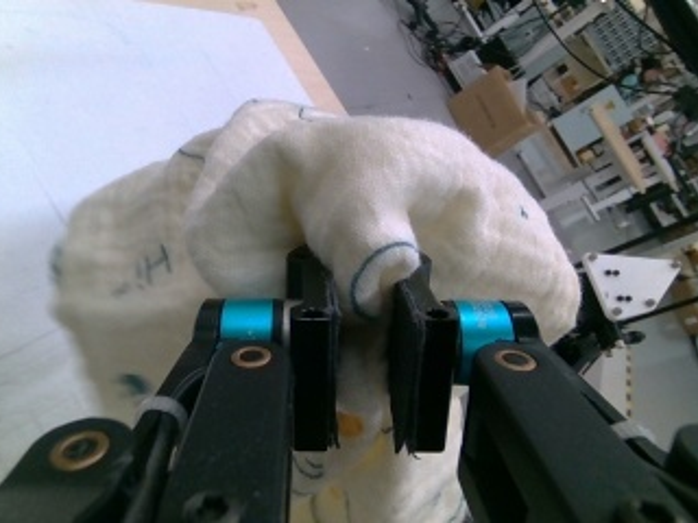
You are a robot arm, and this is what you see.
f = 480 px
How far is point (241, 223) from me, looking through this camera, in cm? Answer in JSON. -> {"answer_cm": 10}
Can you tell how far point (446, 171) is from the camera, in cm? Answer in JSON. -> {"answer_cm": 11}
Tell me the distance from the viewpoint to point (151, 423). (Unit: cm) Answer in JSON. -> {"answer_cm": 6}
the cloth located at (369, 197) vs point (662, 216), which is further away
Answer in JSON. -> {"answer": "point (662, 216)"}
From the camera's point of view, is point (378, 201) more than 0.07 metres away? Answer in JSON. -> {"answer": true}
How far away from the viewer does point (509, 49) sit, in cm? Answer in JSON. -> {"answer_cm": 339}
